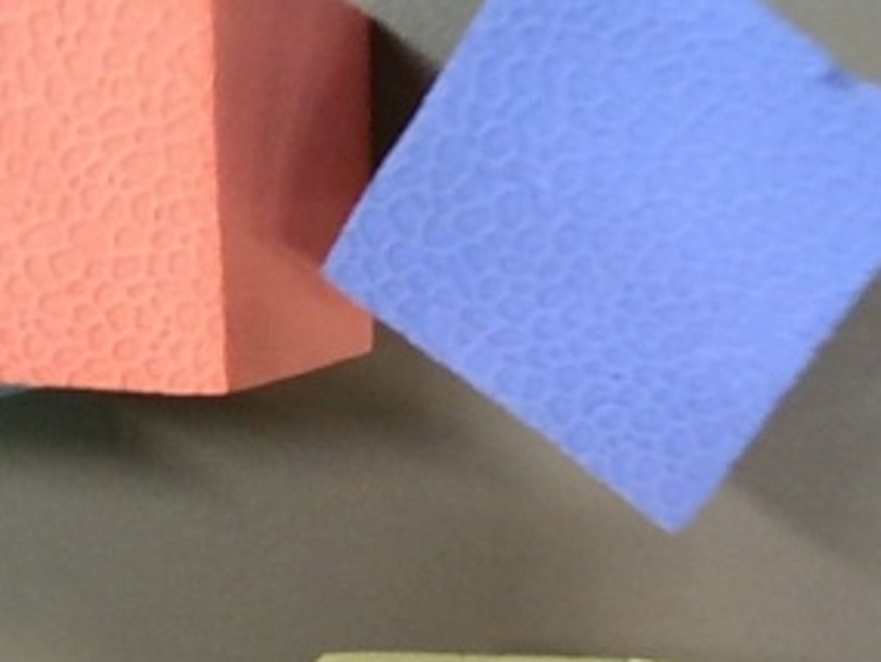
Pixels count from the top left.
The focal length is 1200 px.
Taking x as the pixel column, increasing rightward, which object would argmax over x return: the orange block located at <97, 134> or the purple block located at <641, 202>?
The purple block.
In the camera's view, should the gripper head left or right to get from the purple block located at <641, 202> to the orange block located at <97, 134>?
Left.
